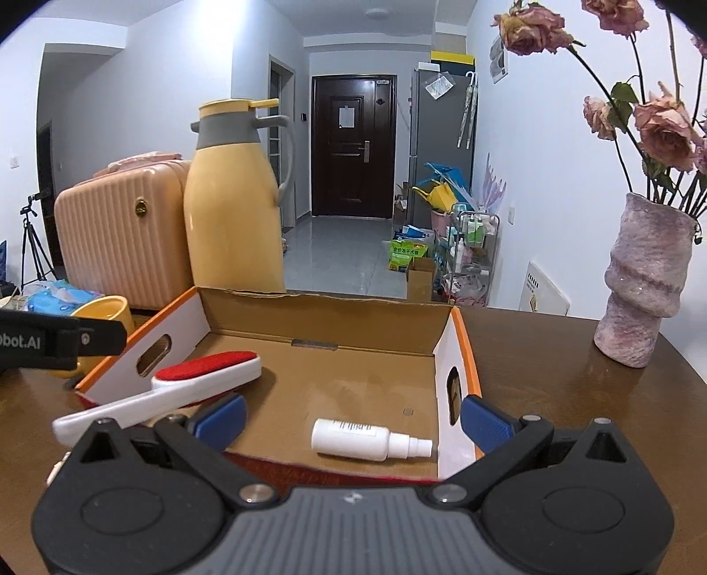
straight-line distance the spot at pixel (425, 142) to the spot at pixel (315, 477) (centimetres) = 289
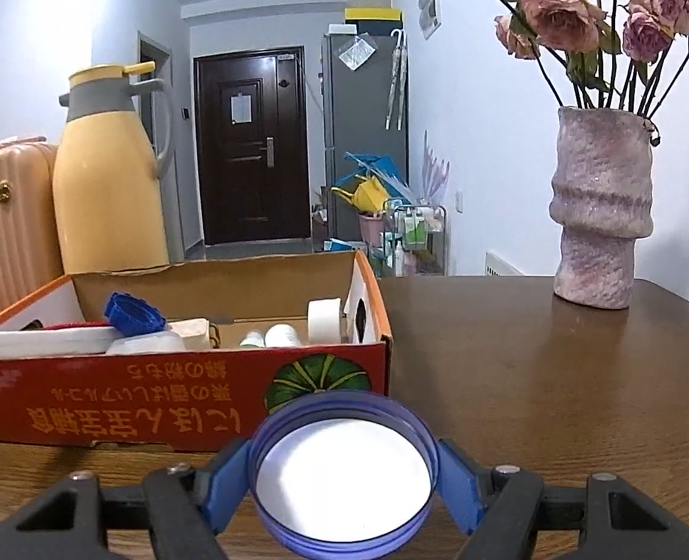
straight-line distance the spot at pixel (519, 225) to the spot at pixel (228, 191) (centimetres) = 390
